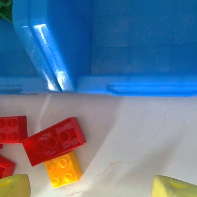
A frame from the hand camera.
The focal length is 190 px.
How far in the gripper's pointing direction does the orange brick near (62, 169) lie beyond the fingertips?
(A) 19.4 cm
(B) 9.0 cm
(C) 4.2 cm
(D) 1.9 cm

B

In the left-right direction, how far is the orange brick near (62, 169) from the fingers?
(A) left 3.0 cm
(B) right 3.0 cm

A

